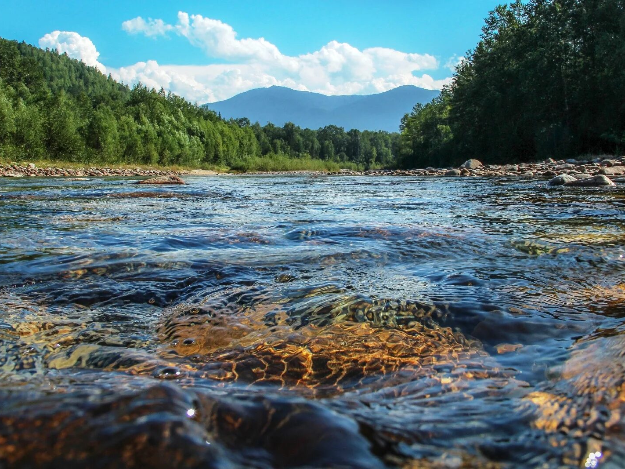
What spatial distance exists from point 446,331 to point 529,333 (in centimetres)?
34

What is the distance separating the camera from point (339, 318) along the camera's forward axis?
2.11 metres

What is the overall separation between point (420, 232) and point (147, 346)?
10.5 ft

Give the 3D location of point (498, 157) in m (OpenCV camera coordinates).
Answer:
(15.26, -6.31, 36.29)

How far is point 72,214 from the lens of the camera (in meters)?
6.64

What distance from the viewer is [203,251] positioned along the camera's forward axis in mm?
3808

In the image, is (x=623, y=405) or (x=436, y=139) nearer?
(x=623, y=405)

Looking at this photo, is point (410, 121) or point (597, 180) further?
point (410, 121)

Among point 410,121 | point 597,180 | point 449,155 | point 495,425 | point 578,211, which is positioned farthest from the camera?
point 410,121

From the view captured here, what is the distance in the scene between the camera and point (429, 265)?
3236 millimetres

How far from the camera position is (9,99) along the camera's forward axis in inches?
1614

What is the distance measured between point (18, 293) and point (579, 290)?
3.23 metres

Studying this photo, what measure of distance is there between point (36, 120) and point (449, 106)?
4489 centimetres

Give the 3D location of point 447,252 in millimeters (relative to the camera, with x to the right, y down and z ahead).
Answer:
(1106, 147, 3610)

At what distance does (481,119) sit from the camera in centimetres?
3966

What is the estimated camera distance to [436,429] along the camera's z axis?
3.81 feet

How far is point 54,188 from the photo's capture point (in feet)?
44.6

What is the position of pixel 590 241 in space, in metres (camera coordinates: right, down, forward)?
(2.36, 0.06, 3.75)

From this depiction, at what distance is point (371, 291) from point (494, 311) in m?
0.67

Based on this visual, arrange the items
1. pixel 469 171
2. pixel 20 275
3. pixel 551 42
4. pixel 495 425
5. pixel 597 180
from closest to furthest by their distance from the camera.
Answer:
pixel 495 425 → pixel 20 275 → pixel 597 180 → pixel 469 171 → pixel 551 42

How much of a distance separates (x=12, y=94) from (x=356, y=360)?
57.1 m

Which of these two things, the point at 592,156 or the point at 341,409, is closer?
the point at 341,409

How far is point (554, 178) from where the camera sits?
447 inches
